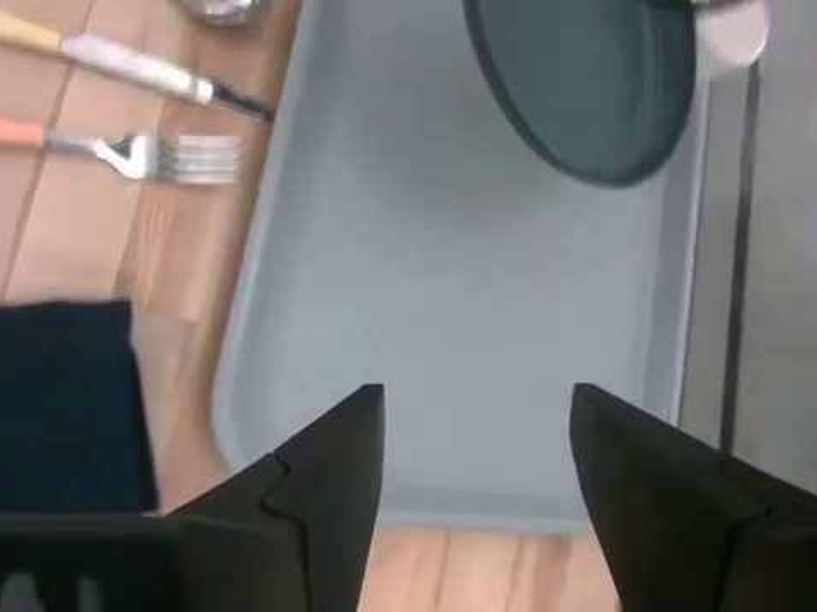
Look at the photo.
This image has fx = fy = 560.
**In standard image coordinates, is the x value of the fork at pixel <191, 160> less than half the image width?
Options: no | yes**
yes

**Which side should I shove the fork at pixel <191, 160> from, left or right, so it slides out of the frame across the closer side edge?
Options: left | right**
right

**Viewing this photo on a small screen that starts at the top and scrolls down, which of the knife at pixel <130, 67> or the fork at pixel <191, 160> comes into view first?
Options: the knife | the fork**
the knife

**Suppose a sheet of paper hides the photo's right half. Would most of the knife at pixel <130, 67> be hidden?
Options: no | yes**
no

